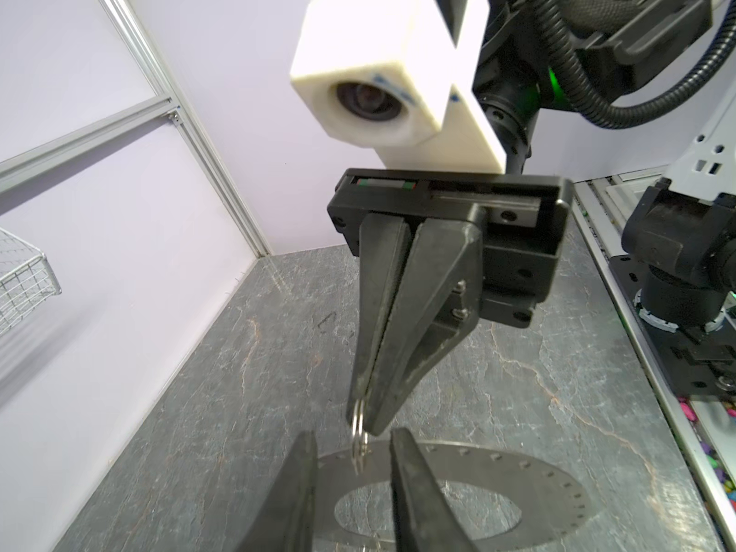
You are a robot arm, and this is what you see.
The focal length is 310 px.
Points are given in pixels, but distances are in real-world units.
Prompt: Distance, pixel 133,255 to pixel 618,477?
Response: 75.8 centimeters

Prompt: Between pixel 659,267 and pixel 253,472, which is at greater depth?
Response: pixel 253,472

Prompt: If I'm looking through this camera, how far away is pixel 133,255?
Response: 56.9 centimeters

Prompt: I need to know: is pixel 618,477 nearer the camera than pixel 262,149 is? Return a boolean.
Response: true

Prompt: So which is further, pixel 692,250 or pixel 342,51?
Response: pixel 692,250

